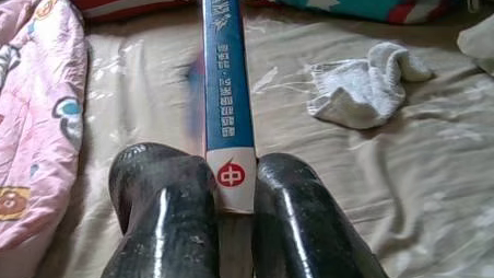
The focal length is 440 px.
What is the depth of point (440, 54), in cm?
67.3
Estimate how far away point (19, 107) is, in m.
0.77
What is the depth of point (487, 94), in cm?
59.5
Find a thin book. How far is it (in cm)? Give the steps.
Position in the image: (223, 59)
Opposite edges: (203, 67), (245, 64)
Size in the image = sqrt((245 - 203)^2 + (67 - 64)^2) = 42 px
Real size ≈ 1.0 cm
Distance = focal length * real size / size in the image = 440 * 1.0 / 42 = 10.5 cm
